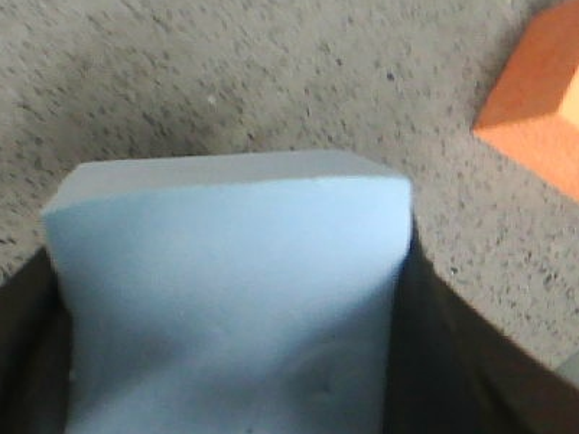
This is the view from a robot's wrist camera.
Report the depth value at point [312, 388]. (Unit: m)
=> 0.109 m
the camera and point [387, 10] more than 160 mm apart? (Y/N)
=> Y
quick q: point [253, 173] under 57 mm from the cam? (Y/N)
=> N
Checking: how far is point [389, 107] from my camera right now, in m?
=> 0.298 m
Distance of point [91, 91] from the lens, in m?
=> 0.268 m
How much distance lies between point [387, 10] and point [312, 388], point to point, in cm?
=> 22.4 cm
